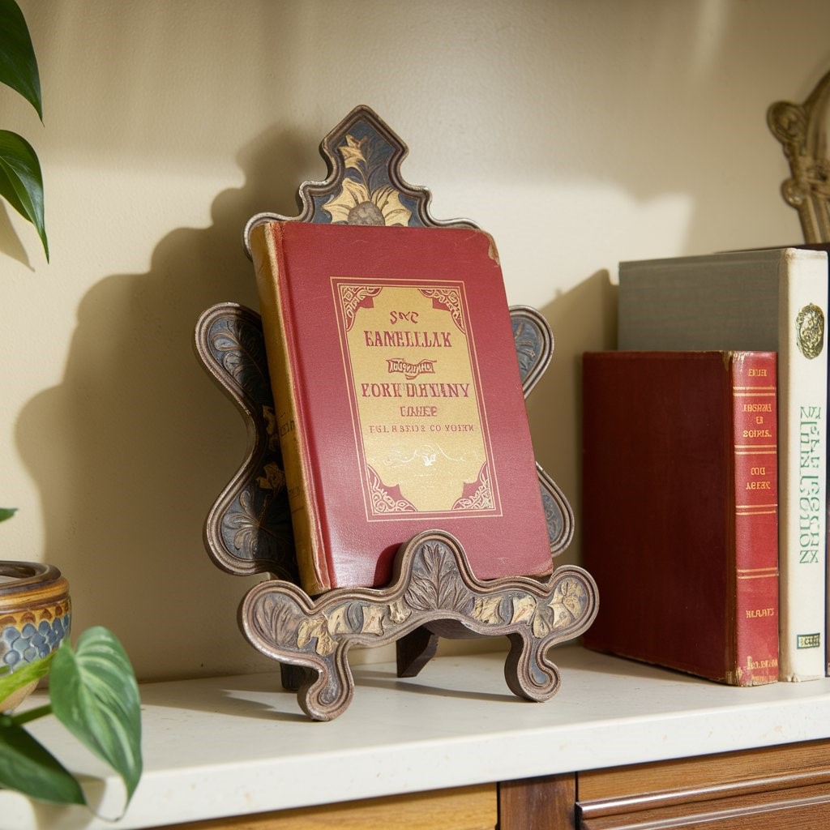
[request] I need to know: is the green plant leaf seen at [100, 700] nearer the camera than the book spine seen at [288, 404] is? Write 1 for yes and 0 for no.
[reply] 1
[request] Camera-to-gold label on book cover seen at [415, 399] range?
[reply] Around 95.5 centimetres.
[request] Say the depth of the spot at pixel [683, 440].
[reply] The depth is 102.0 centimetres.
[request] What's the depth of the carved wooden easel stand seen at [428, 555] in this frame?
[reply] About 90.7 centimetres from the camera.
[request] Are the camera and the dark red leather book seen at [398, 398] more than 43 centimetres apart? Write 1 for yes and 0 for no.
[reply] 1
[request] depth of the spot at pixel [160, 27]
[reply] 102.0 centimetres.
[request] please estimate depth for the spot at pixel [17, 49]
[reply] I'd estimate 94.0 centimetres.
